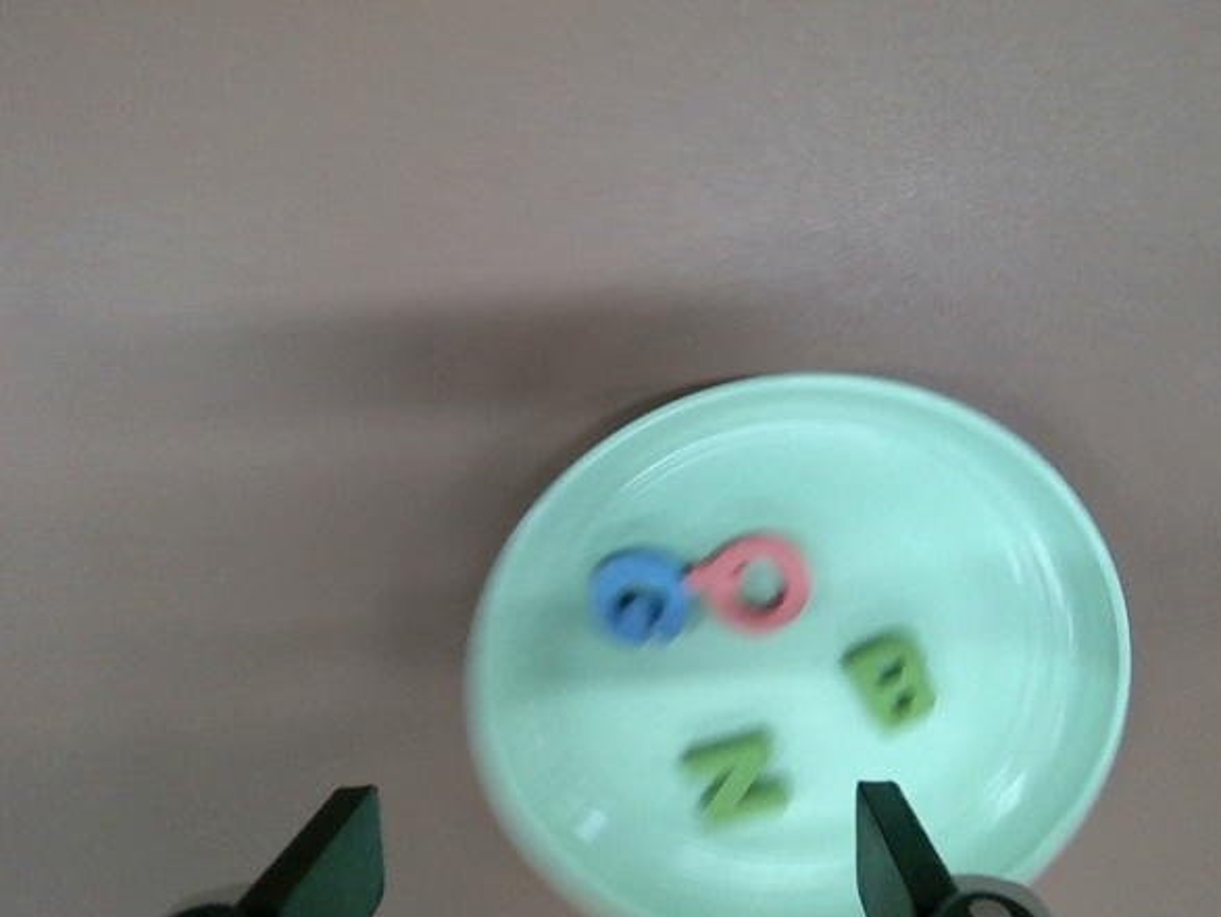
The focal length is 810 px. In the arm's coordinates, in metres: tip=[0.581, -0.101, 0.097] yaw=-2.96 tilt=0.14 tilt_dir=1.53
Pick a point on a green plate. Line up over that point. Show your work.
Green plate: at (938, 532)
Where the gripper would land: (643, 619)
Error right in the image ≈ 0.091 m
Error up in the image ≈ 0.026 m
Image right, in the arm's axes = (cos(yaw), sin(yaw)) = (cos(-2.96), sin(-2.96)) = (-0.984, -0.181)
Image up, in the arm's axes = (-sin(yaw), cos(yaw)) = (0.181, -0.984)
Move = error right * image right + error up * image up = 0.091 * (-0.984, -0.181) + 0.026 * (0.181, -0.984) = (-0.085, -0.042) m
Target = tip + move = (0.581, -0.101) + (-0.085, -0.042) = (0.496, -0.143) m
Distance to move = sqrt((-0.085)^2 + (-0.042)^2) = 0.095 m
Lined up to begin with (within 0.02 m)? 0.095 >= 0.02, so no
